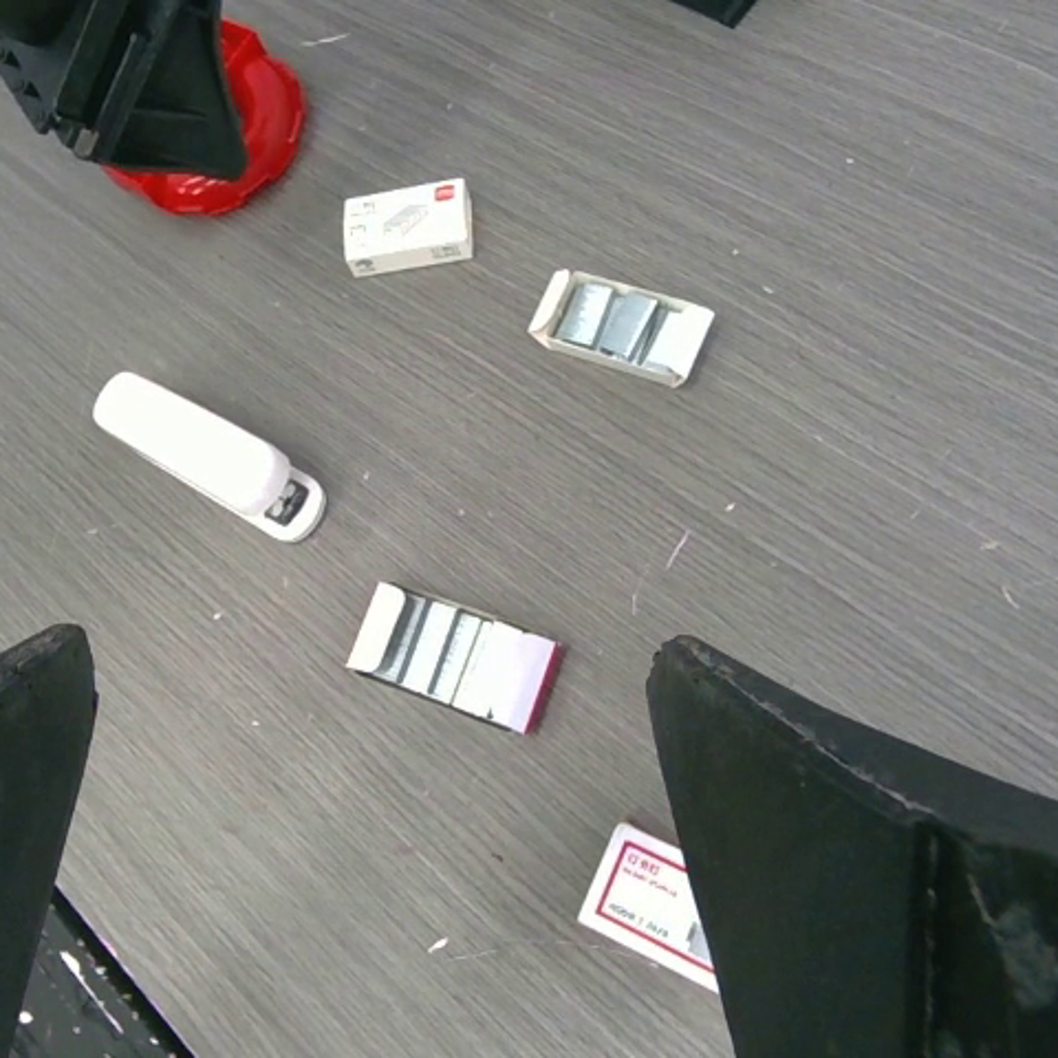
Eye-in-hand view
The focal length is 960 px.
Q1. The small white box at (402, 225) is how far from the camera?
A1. 411 mm.

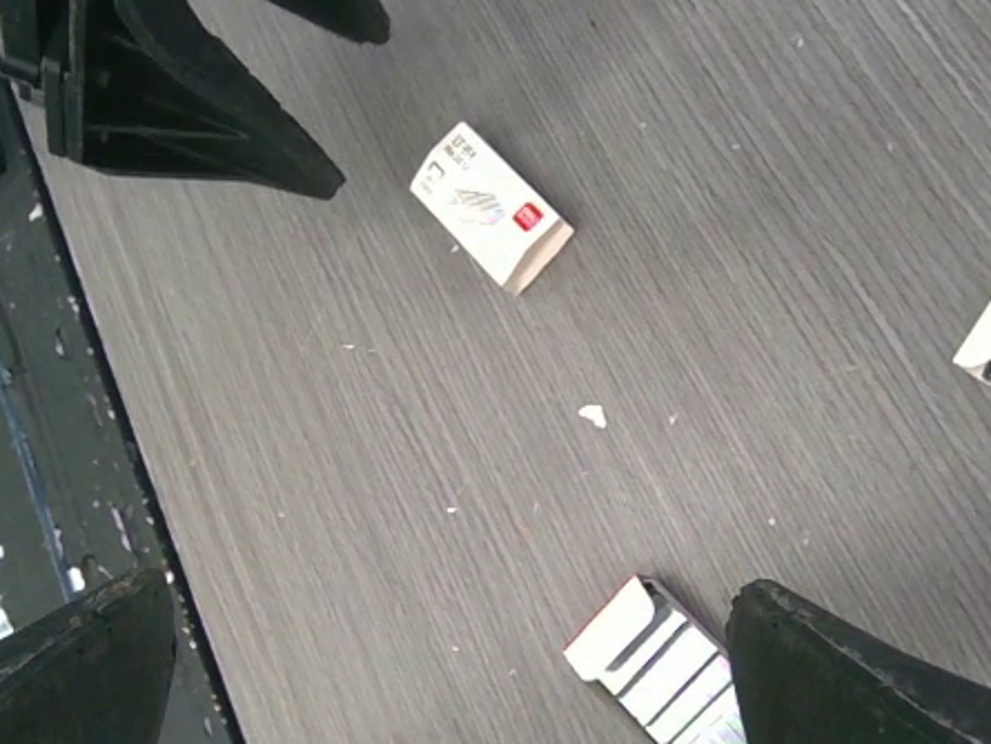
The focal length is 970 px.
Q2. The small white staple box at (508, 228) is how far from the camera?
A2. 321 mm.

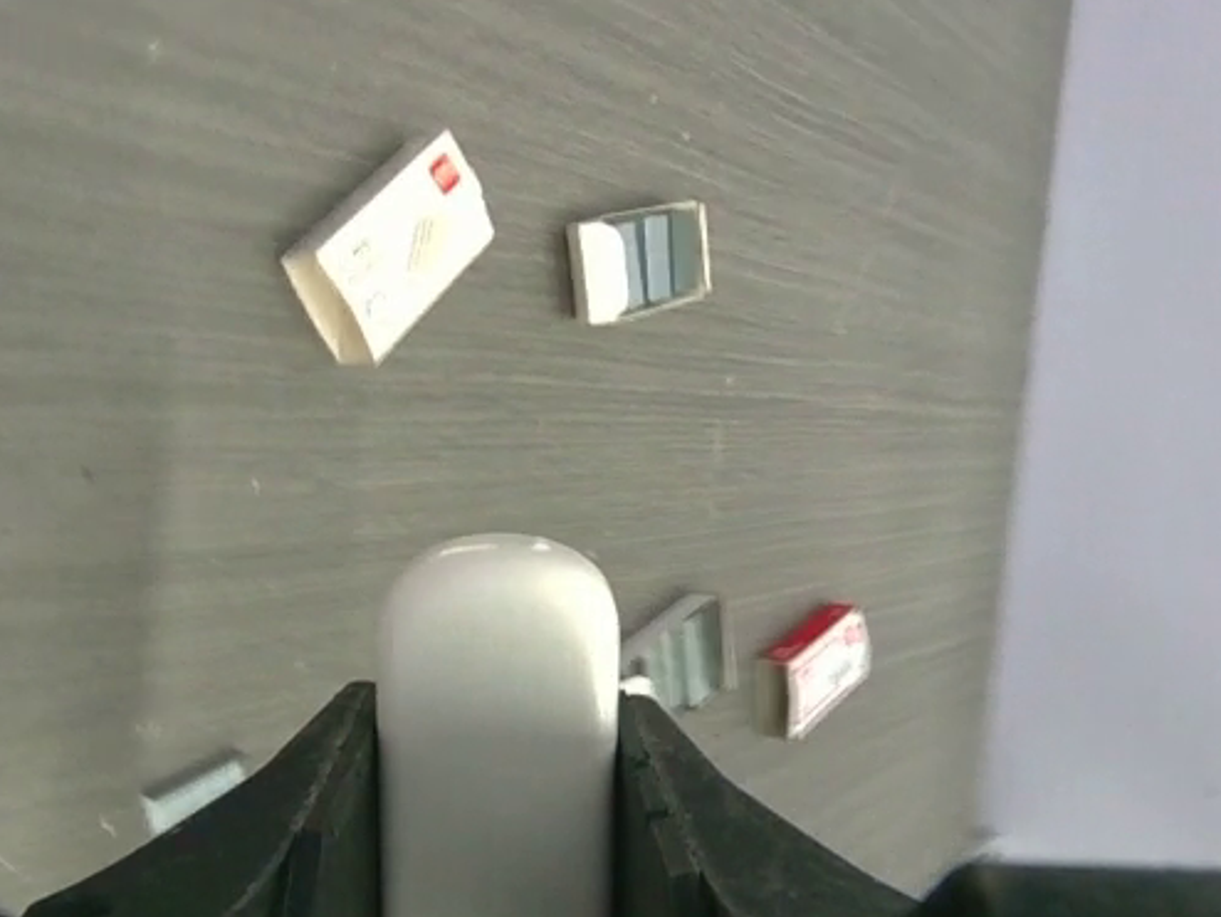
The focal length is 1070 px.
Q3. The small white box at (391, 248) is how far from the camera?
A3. 255 mm.

